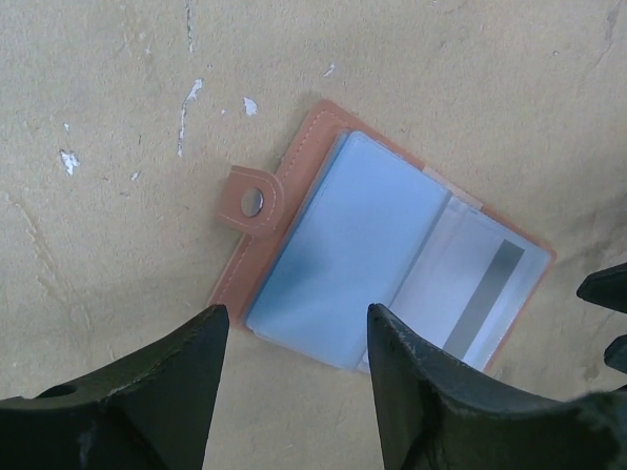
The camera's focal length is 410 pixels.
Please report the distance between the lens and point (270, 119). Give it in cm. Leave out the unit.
17.0
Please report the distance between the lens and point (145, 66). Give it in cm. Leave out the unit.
15.3
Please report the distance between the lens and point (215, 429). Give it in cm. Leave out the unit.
19.7
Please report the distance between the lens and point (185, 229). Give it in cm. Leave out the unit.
17.1
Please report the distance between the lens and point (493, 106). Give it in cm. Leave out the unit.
19.7
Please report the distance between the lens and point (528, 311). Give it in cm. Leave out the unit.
23.6
